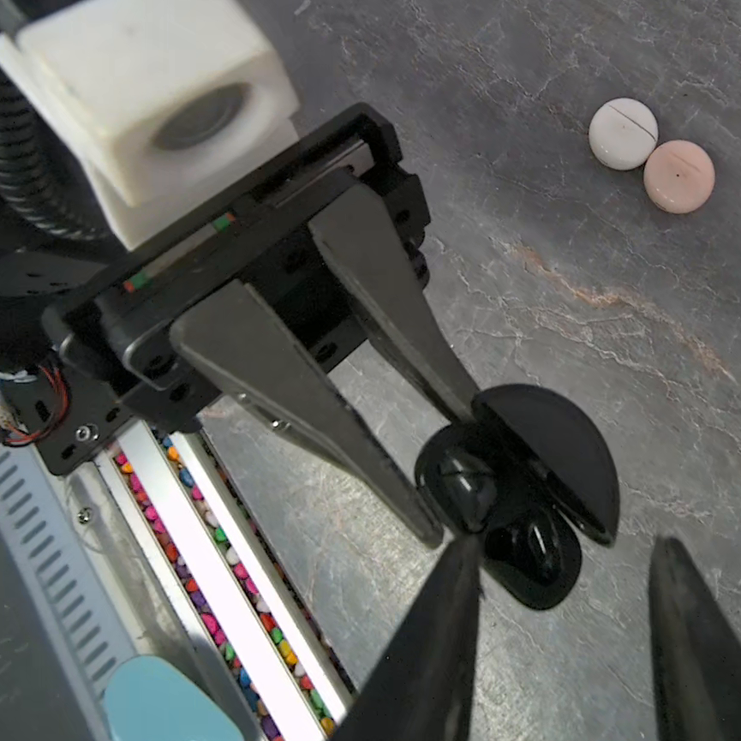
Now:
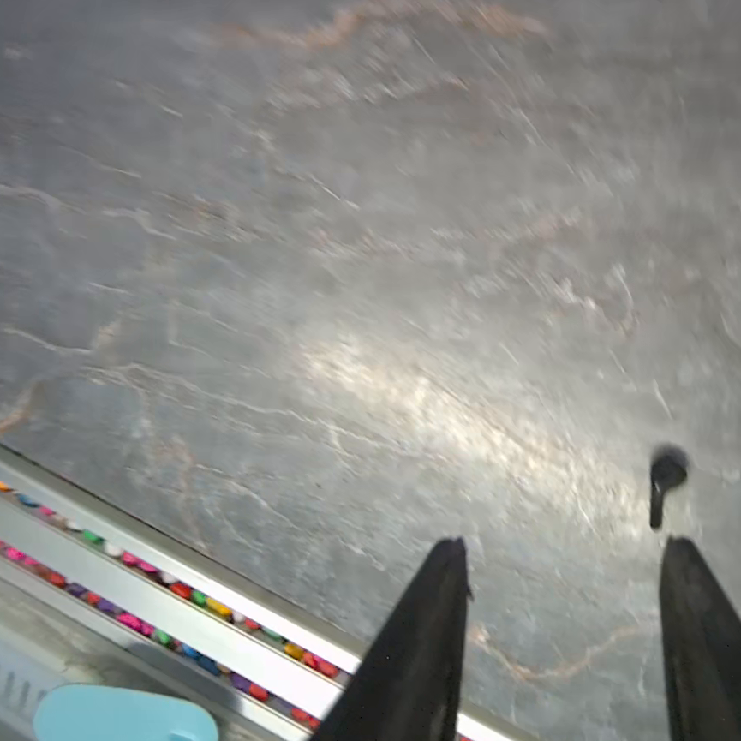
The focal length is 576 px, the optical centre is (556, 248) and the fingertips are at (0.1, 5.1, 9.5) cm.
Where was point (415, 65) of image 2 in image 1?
[640, 351]
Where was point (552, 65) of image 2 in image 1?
[729, 406]
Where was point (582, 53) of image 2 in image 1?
out of view
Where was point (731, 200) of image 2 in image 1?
out of view
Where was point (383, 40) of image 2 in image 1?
[627, 323]
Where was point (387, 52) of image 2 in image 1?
[626, 332]
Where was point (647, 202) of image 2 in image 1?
out of view
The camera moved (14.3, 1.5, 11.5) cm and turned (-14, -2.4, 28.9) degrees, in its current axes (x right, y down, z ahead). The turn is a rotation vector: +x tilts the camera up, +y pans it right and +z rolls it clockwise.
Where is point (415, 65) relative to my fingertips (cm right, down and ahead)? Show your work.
In image 1: (640, 351)
Lens distortion: small
With the camera's turn undone = (640, 351) rotated by (14, 2.4, -28.9) degrees = (668, 156)
Shift in x = 668 − 415 = 253 px
Pixels from centre = 668 − 556 = 112 px
Depth = (focal length × move right − pixels from centre × move ahead) / shift = (576 × 14.3 − 112 × 11.5) / 253 = (8236.8 − 1288) / 253 = 6948.8 / 253 = 27.5 cm
Right of the camera ≈ -6.8 cm
Down from the camera ≈ -8.1 cm
Offset = (right, down, depth) − fingertips = (-6.8, -8.1, 27.5) − (0.1, 5.1, 9.5) = (-6.9, -13.2, 18.0) cm
If I closed now, would that point be between the fingertips? no
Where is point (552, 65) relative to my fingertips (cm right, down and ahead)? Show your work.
In image 1: (729, 406)
Lens distortion: small
With the camera's turn undone = (729, 406) rotated by (14, 2.4, -28.9) degrees = (772, 161)
Shift in x = 772 − 552 = 220 px
Pixels from centre = 772 − 556 = 216 px
Depth = (focal length × move right − pixels from centre × move ahead) / shift = (576 × 14.3 − 216 × 11.5) / 220 = (8236.8 − 2484) / 220 = 5752.8 / 220 = 26.1 cm
Right of the camera ≈ -0.2 cm
Down from the camera ≈ -7.7 cm
Offset = (right, down, depth) − fingertips = (-0.2, -7.7, 26.1) − (0.1, 5.1, 9.5) = (-0.3, -12.8, 16.6) cm
If I closed now, would that point be between the fingertips? no
